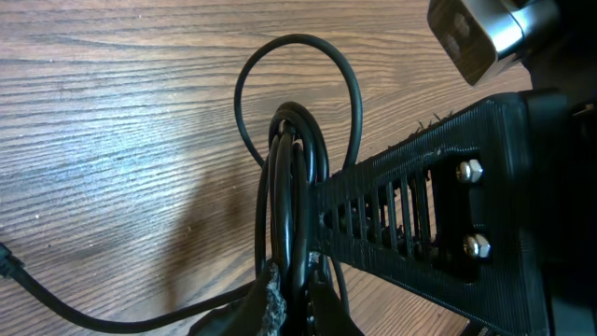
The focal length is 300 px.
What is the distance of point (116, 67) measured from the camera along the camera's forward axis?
19.0 cm

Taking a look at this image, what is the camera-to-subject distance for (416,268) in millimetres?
92

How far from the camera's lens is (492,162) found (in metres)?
0.078

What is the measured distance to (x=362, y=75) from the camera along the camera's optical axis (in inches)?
12.76

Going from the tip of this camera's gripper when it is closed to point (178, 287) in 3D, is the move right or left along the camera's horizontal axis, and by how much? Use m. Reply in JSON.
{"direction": "left", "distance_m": 0.075}

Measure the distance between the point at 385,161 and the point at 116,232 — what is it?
6.35 inches

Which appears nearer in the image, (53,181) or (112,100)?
(53,181)

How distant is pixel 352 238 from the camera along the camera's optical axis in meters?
0.103

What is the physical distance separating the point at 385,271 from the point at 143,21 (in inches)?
8.52

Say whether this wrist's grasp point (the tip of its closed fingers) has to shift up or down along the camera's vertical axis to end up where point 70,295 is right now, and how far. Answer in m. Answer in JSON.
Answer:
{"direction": "down", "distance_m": 0.034}

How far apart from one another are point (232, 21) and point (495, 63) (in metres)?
0.200

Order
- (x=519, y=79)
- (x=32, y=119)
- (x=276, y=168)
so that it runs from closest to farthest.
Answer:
(x=276, y=168), (x=32, y=119), (x=519, y=79)

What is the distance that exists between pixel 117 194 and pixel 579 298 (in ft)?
0.677

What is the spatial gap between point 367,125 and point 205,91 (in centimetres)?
17.0

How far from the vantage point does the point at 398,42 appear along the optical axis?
1.226 ft

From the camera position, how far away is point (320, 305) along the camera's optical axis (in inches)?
2.60

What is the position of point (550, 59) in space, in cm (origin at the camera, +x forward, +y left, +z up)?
(11.0, -9.2, 4.0)

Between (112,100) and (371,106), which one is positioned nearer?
(112,100)

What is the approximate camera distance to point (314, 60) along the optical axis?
0.946 ft

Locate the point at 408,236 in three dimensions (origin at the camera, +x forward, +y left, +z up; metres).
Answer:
(0.094, -0.034, -0.021)

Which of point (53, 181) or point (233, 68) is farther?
point (233, 68)

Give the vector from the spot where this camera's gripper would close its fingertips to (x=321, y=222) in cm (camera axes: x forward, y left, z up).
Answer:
(1.3, -0.9, 1.5)

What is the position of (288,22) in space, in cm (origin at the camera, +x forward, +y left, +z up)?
(27.7, 1.0, 13.4)

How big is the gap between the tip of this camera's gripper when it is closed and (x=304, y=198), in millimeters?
25

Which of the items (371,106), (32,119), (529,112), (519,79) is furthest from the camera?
(519,79)

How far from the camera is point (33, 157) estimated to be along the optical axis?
0.525ft

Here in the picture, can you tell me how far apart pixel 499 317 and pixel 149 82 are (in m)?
0.216
